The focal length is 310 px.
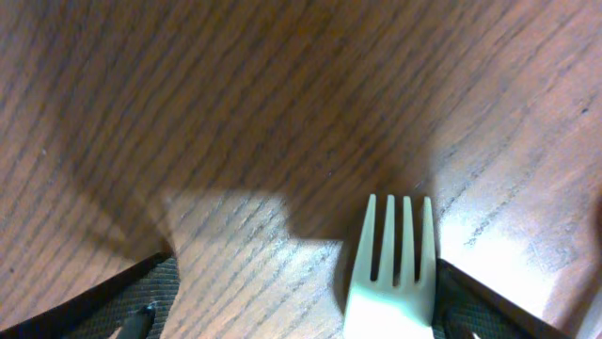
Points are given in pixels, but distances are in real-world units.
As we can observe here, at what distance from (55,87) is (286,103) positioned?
5.8 cm

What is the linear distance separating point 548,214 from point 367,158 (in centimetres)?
5.5

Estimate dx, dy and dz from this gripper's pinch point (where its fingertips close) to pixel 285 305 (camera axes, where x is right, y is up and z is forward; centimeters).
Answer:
(-0.4, -1.1, 0.6)

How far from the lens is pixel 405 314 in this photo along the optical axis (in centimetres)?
8.8

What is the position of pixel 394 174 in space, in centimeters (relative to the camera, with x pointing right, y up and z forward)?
(2.6, -0.2, 8.2)

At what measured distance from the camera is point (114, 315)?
0.213 feet

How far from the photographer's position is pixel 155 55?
7.2 cm

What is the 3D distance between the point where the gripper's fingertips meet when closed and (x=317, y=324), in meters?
0.022

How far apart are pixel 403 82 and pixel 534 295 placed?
0.273ft

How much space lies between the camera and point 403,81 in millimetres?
73

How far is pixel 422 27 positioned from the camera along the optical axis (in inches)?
2.70

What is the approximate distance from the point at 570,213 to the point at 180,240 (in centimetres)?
11.3

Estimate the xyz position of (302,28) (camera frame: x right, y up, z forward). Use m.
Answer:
(0.001, 0.032, 0.070)

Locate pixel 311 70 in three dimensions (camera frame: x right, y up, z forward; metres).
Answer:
(0.003, 0.023, 0.073)

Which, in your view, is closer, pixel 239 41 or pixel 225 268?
pixel 239 41

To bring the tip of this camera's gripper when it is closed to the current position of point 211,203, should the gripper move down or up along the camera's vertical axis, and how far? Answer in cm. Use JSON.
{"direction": "up", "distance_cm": 2.5}

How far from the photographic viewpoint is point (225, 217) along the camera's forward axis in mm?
89

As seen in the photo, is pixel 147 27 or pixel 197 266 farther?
pixel 197 266

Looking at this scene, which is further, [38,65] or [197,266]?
[197,266]

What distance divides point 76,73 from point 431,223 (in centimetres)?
10.1

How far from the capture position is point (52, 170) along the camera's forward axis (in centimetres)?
8.5

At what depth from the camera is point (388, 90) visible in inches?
2.92

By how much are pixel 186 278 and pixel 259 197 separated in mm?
39

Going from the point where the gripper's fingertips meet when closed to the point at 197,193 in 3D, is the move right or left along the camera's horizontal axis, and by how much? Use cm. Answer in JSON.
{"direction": "left", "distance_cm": 2.8}

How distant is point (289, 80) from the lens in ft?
0.242
